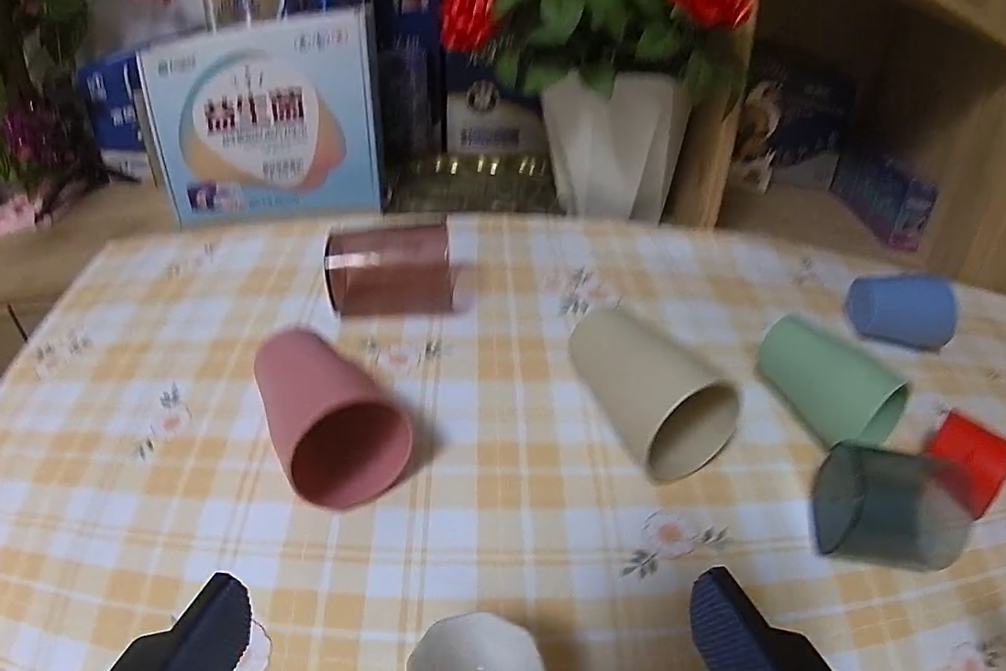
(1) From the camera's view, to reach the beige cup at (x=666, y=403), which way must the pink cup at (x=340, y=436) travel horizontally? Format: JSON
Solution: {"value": "right"}
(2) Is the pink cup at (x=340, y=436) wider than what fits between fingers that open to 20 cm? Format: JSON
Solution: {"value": false}
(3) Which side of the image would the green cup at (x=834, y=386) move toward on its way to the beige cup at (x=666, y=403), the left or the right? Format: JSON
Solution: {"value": "left"}
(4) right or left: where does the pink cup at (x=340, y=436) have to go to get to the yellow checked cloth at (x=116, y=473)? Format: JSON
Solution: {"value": "left"}
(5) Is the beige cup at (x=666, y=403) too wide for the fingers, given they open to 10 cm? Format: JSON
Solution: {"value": false}
